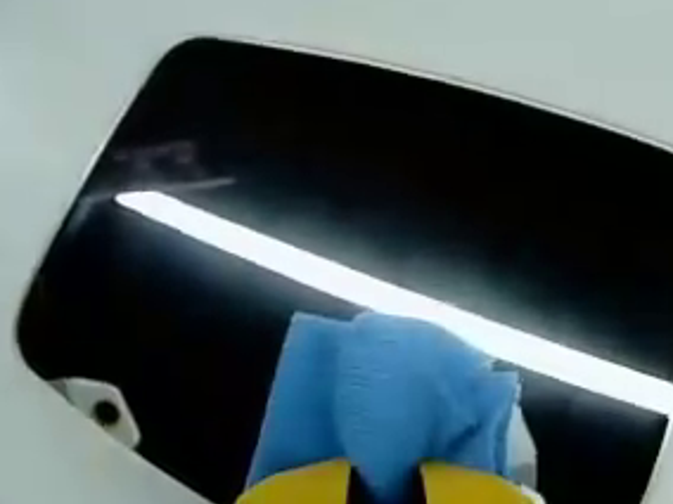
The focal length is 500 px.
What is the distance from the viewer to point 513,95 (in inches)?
6.31

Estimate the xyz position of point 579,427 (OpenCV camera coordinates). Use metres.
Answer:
(0.066, 0.049, 0.119)

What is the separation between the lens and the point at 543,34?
17.1cm

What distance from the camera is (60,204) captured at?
19.9 centimetres

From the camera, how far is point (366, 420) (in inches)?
4.16

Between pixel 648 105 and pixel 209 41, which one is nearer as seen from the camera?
pixel 648 105

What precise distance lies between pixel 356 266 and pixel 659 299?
0.093 m

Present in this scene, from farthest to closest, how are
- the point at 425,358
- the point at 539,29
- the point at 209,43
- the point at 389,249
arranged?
the point at 209,43
the point at 539,29
the point at 389,249
the point at 425,358

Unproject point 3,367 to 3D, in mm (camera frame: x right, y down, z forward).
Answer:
(-145, 51, 178)

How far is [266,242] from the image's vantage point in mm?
161

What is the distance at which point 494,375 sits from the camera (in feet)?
0.382

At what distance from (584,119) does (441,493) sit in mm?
129

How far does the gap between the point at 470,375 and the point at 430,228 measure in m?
0.051

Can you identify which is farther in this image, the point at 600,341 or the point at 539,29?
the point at 539,29

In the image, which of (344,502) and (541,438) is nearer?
(344,502)

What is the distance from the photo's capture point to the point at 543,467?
0.387ft

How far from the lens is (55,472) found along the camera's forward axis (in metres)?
0.156

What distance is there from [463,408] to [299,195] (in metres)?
0.088

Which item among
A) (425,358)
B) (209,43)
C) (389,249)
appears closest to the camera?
(425,358)

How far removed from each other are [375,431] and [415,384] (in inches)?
0.56

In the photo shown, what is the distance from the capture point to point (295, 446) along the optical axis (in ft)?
0.385

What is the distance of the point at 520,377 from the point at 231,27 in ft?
0.620

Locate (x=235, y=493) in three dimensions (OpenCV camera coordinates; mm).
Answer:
(-31, 73, 136)
